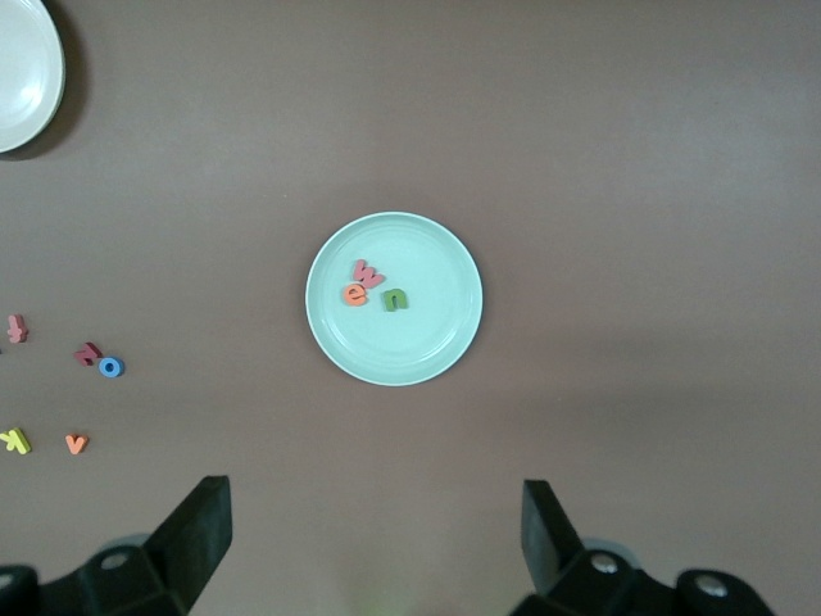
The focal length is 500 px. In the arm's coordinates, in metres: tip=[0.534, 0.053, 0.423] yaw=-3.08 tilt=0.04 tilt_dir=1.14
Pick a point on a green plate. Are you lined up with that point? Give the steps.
Green plate: pixel (436, 347)
Going straight down, the gripper lands at: (408, 305)
Gap right in the picture ≈ 0.032 m
Gap up in the picture ≈ -0.049 m
Picture right, in the arm's axes = (cos(yaw), sin(yaw)) = (cos(-3.08), sin(-3.08)) = (-0.998, -0.062)
Picture up, in the arm's axes = (-sin(yaw), cos(yaw)) = (0.062, -0.998)
Move = gap right × picture right + gap up × picture up = 0.032 × (-0.998, -0.062) + (-0.049) × (0.062, -0.998) = (-0.035, 0.047) m
Goal = tip + move = (0.534, 0.053) + (-0.035, 0.047) = (0.499, 0.100) m
Length of the move = √((-0.035)² + 0.047²) = 0.059 m
Lined up (within 0.02 m)? 0.059 ≥ 0.02, so no
